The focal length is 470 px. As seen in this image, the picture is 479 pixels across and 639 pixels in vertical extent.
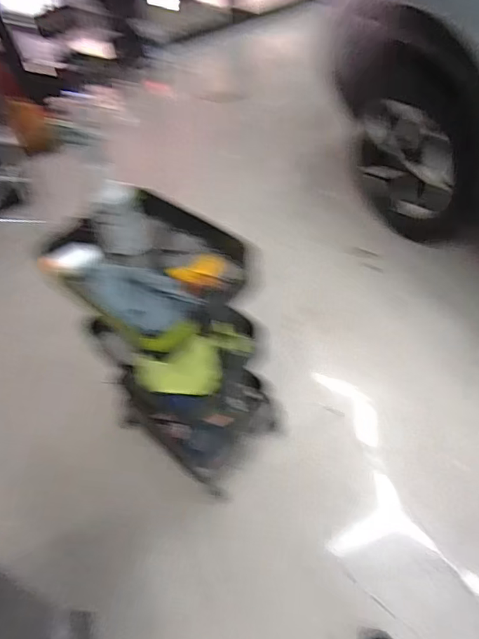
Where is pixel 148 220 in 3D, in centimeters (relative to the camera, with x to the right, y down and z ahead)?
(-21.7, -23.6, 110.5)

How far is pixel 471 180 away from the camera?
1677 mm

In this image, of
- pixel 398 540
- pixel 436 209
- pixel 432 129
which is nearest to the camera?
pixel 398 540

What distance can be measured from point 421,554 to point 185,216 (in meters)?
1.180

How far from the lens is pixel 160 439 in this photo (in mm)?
1352

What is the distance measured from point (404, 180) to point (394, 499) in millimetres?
1281

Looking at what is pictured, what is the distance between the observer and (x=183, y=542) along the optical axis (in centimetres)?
135.3

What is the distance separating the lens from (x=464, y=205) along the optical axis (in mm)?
1751

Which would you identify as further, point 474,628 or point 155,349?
point 474,628

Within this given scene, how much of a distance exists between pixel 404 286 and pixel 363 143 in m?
0.654

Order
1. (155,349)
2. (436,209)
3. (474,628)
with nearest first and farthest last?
(155,349) → (474,628) → (436,209)

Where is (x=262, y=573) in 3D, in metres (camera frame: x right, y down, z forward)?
(0.064, 0.724, 1.326)

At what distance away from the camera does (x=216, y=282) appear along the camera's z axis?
97.6 cm

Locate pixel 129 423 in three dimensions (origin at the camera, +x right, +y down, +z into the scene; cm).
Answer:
(-38.8, 36.8, 164.7)

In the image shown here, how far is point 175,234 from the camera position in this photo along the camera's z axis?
1124 mm

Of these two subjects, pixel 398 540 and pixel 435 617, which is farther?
pixel 398 540

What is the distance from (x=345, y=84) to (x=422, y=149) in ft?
1.707

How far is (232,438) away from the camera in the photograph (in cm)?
145.3

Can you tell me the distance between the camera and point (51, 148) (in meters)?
2.376

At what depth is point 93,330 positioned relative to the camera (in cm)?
124.8

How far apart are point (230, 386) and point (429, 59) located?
4.177 ft

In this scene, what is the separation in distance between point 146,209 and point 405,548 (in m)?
1.236

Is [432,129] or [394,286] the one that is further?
[394,286]
